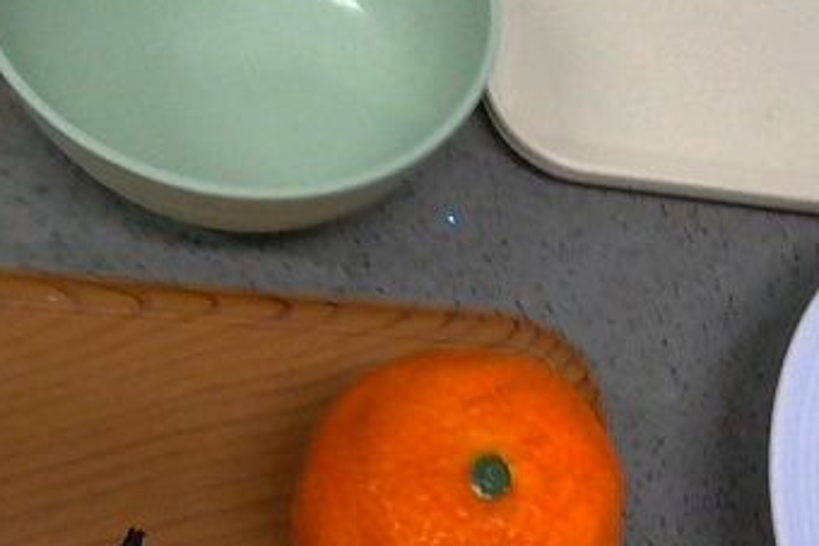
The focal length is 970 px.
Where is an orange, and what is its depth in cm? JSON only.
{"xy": [458, 518], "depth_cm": 18.2}
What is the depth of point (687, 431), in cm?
29.2
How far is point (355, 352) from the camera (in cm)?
26.3
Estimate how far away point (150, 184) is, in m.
0.218
